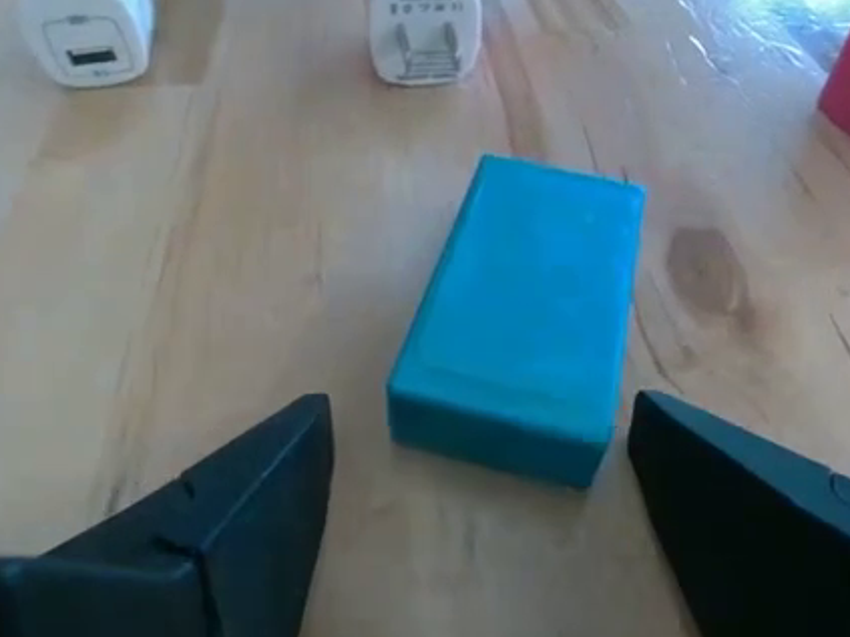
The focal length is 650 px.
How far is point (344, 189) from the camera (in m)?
0.151
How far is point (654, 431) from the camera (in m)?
0.098
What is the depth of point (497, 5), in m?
0.209
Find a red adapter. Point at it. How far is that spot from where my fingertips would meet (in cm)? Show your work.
Where the fingertips would meet: pixel (498, 417), depth ~ 10.9 cm
Red adapter: pixel (422, 9), depth ~ 16.1 cm
Ahead = object depth - fingertip depth = 16.1 - 10.9 = 5.2 cm
Right of the fingertips ~ -1.4 cm
Down from the fingertips ~ -9.2 cm
Distance = sqrt(ahead**2 + right**2 + down**2) = sqrt(5.2**2 + (-1.4)**2 + (-9.2)**2) = 10.7 cm
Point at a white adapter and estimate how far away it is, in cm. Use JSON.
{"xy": [83, 19], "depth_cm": 15.9}
